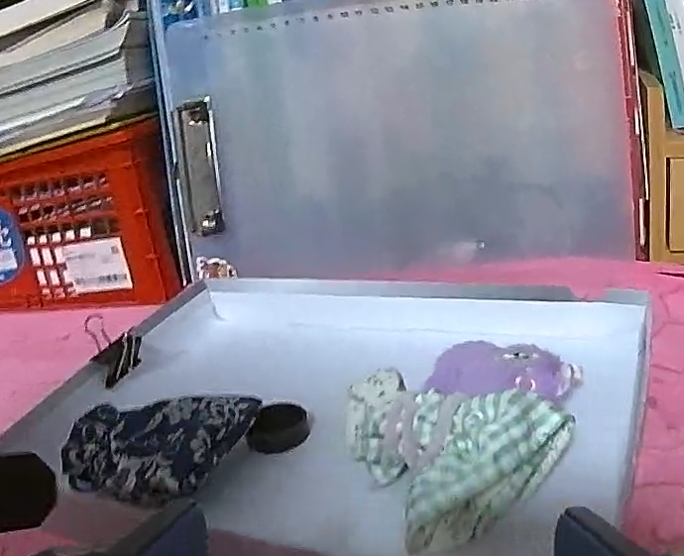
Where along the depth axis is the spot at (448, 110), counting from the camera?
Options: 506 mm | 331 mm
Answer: 506 mm
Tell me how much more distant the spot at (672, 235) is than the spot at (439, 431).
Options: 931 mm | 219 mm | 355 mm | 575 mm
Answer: 219 mm
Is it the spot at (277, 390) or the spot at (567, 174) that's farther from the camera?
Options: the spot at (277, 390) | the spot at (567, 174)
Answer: the spot at (567, 174)
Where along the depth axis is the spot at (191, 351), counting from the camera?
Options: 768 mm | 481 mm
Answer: 481 mm
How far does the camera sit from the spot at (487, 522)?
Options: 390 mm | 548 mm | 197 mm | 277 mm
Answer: 277 mm
